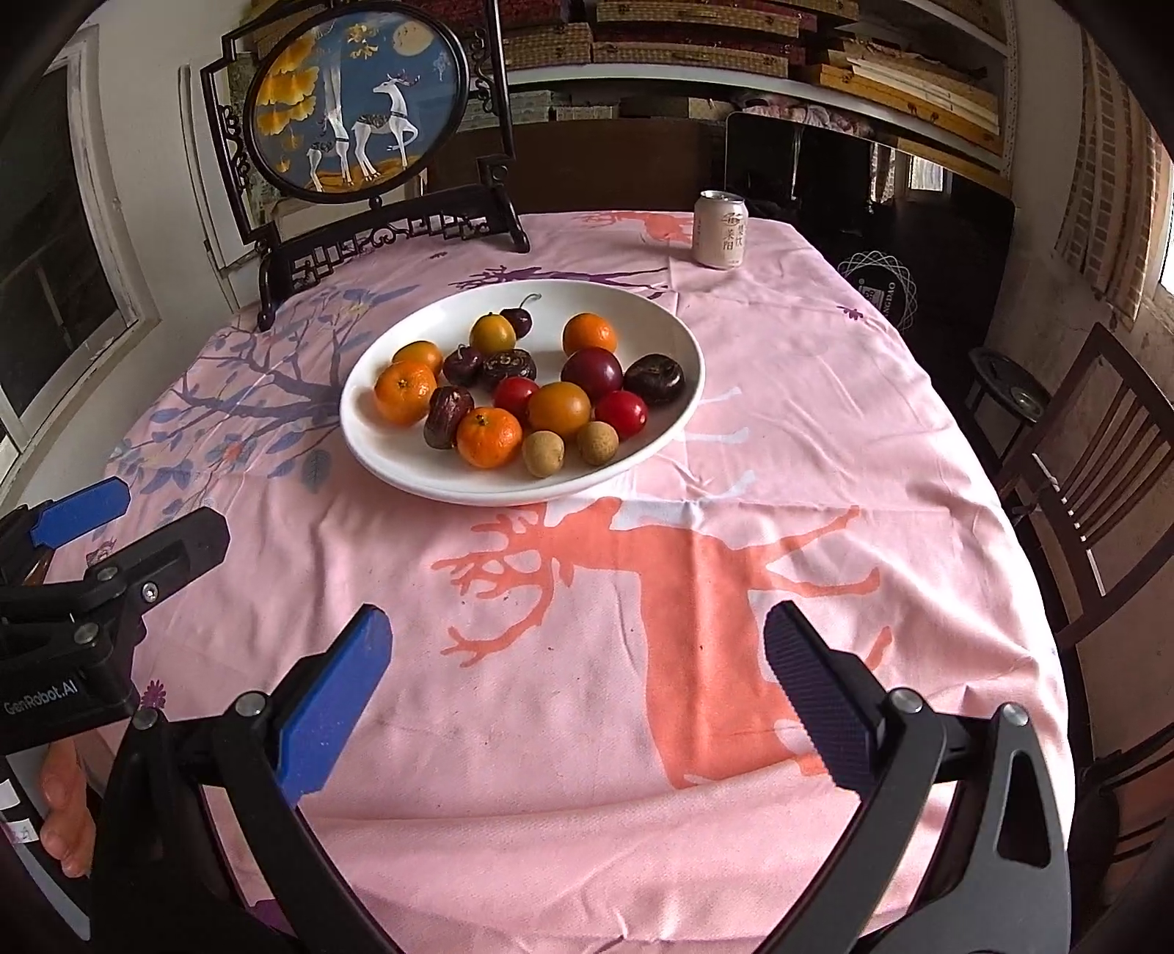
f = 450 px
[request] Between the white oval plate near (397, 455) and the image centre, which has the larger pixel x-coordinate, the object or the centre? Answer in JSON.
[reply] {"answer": "the centre"}
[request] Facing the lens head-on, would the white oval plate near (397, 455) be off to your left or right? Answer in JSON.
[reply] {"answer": "right"}
